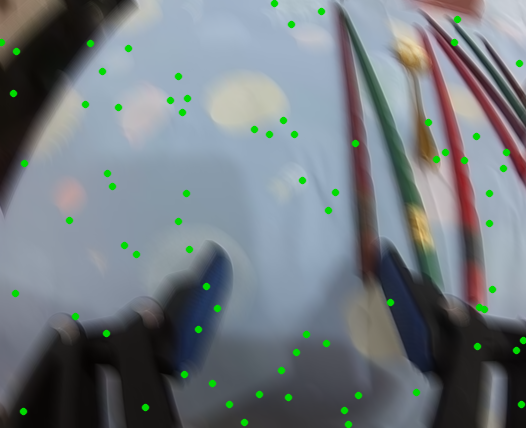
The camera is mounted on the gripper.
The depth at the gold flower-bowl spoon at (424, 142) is 154 millimetres.
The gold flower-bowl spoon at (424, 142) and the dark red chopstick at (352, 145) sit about 44 millimetres from each other.
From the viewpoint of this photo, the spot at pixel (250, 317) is 120 millimetres away.
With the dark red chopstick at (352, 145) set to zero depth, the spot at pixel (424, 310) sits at -80 millimetres.
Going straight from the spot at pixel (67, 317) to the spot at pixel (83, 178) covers 76 millimetres.
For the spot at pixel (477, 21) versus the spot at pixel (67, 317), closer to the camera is the spot at pixel (67, 317).
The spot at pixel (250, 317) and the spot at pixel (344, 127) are 112 millimetres apart.
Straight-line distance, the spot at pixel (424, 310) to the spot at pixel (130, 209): 132 millimetres.
